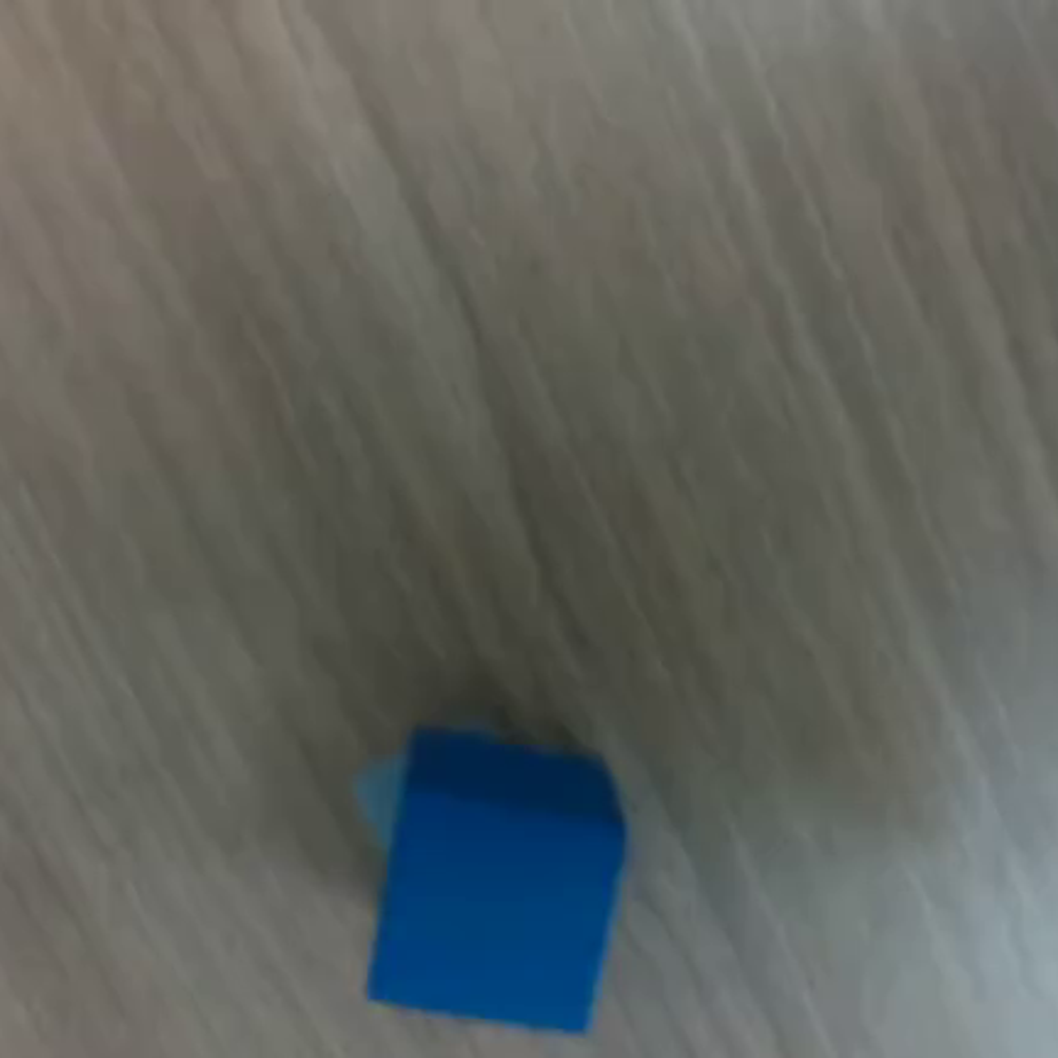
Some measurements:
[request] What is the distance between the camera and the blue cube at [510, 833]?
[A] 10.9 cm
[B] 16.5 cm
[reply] [B] 16.5 cm
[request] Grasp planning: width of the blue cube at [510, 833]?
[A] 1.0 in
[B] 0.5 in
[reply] [A] 1.0 in
